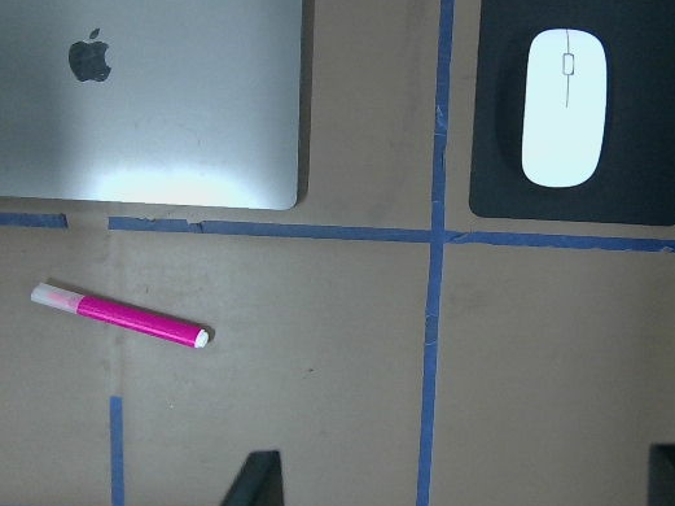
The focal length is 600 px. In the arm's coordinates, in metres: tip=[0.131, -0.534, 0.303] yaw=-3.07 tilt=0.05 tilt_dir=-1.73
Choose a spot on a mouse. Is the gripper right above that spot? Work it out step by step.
Mouse: at (565, 95)
Where the gripper would land: (429, 294)
Gap right in the picture ≈ 0.099 m
Gap up in the picture ≈ 0.144 m
Picture right, in the arm's axes = (cos(yaw), sin(yaw)) = (cos(-3.07), sin(-3.07)) = (-0.997, -0.072)
Picture up, in the arm's axes = (-sin(yaw), cos(yaw)) = (0.072, -0.997)
Move = gap right × picture right + gap up × picture up = 0.099 × (-0.997, -0.072) + 0.144 × (0.072, -0.997) = (-0.088, -0.151) m
Target = tip + move = (0.131, -0.534) + (-0.088, -0.151) = (0.043, -0.685) m
Length of the move = √((-0.088)² + (-0.151)²) = 0.175 m
Lined up (within 0.02 m)? 0.175 ≥ 0.02, so no
